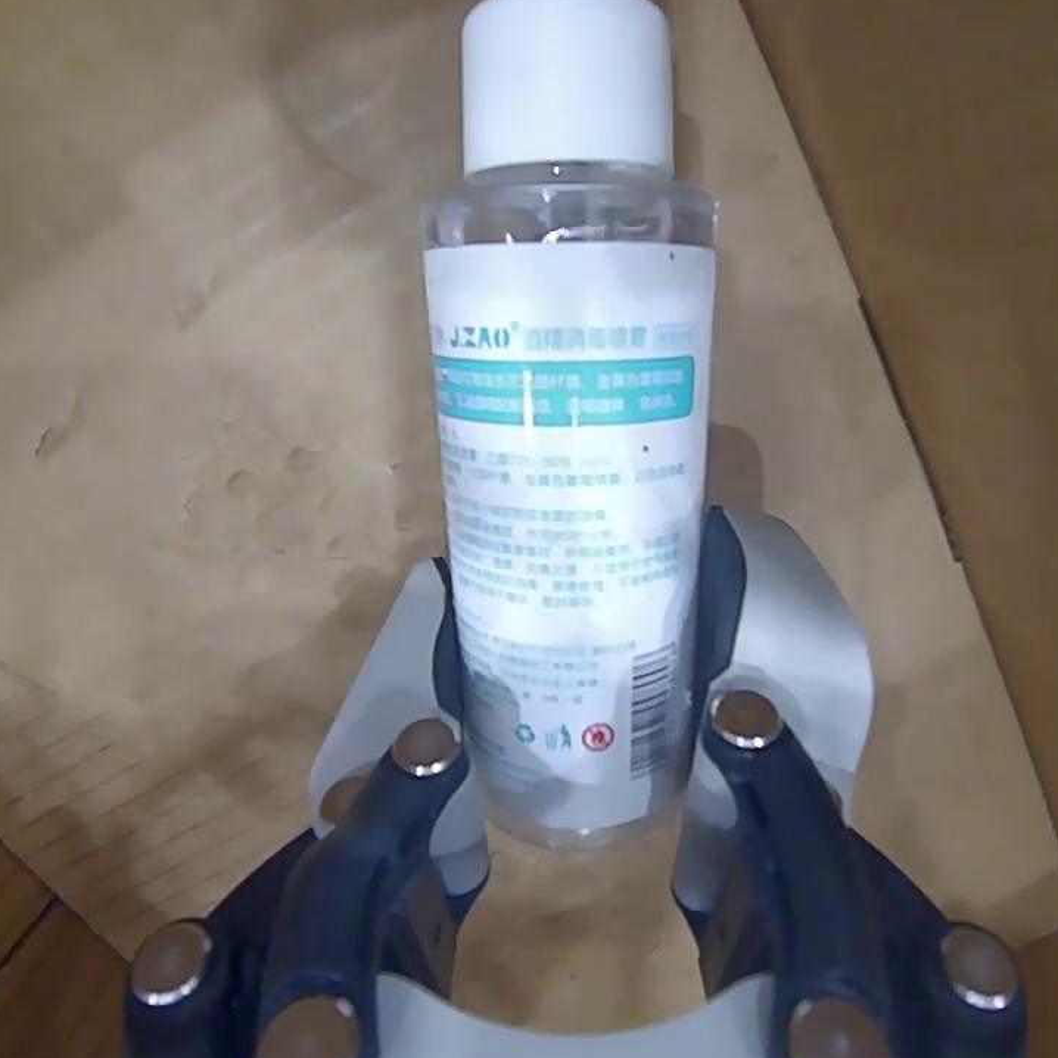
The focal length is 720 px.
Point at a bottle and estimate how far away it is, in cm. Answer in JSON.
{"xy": [573, 255], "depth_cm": 8.2}
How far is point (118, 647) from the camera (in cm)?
14.1
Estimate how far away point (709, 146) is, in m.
0.12
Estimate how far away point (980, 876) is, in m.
0.18
